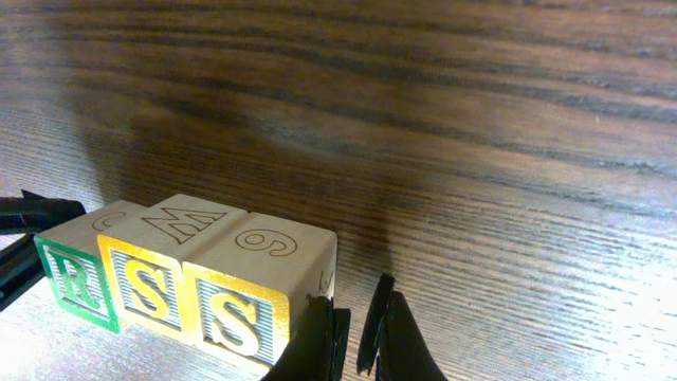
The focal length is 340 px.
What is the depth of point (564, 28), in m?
0.067
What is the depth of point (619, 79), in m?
0.067
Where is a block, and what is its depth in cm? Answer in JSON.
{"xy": [146, 245], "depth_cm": 9.0}
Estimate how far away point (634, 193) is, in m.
0.073
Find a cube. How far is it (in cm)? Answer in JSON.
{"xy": [267, 268], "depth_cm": 8.4}
